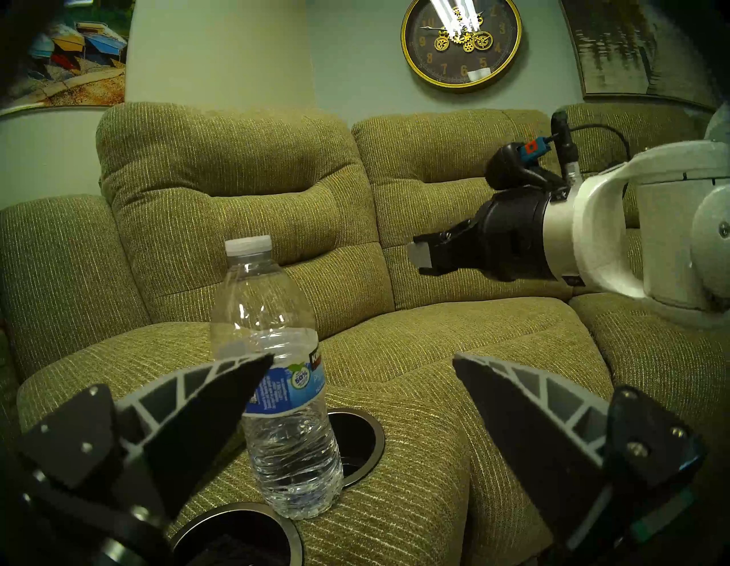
Q: What distance is point [601, 225] from the camera at?
A: 153 millimeters
Q: How far does point [329, 456] lie from the point of view of this shot?
A: 185 millimeters
Q: Measured from the camera, is point [420, 457] farther than point [415, 75]? Reply YES or NO.
A: NO
Q: Would point [112, 199] be farther from the viewpoint than point [133, 88]? Reply YES or NO.
A: NO
